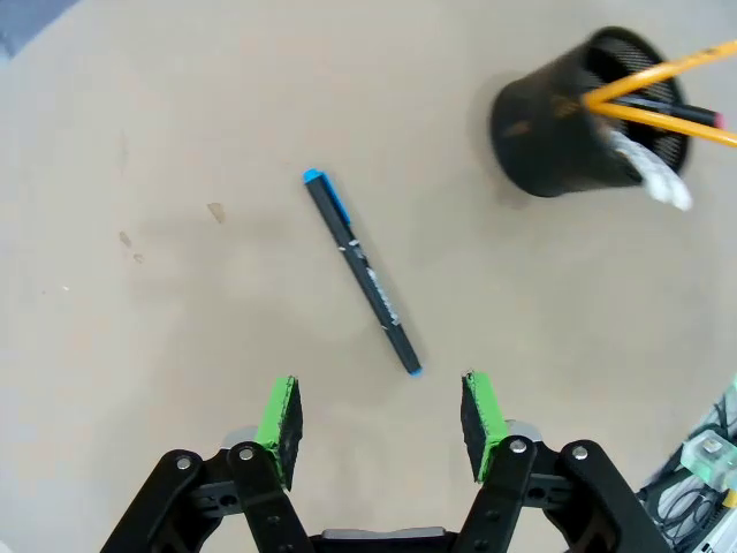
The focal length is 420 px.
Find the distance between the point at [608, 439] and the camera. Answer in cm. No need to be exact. 29 cm
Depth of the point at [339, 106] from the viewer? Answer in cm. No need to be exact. 23 cm
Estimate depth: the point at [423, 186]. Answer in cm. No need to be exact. 24 cm
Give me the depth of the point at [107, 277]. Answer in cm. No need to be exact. 21 cm
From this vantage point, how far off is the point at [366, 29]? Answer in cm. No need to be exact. 22 cm
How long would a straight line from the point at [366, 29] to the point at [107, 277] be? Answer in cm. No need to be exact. 21 cm
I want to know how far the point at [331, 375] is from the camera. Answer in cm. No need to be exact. 24 cm
